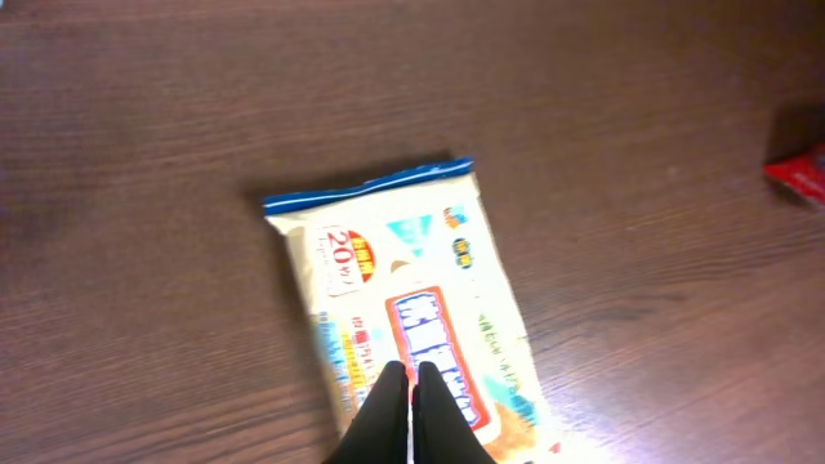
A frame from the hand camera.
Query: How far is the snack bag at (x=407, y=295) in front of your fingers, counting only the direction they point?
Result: 13.5 cm
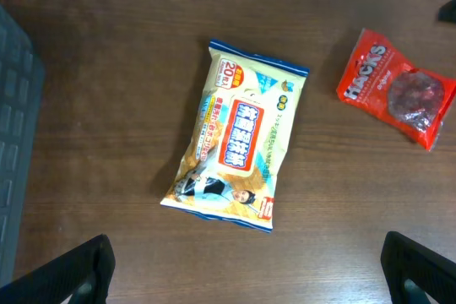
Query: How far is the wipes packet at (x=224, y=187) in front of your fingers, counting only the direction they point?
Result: 20.1 cm
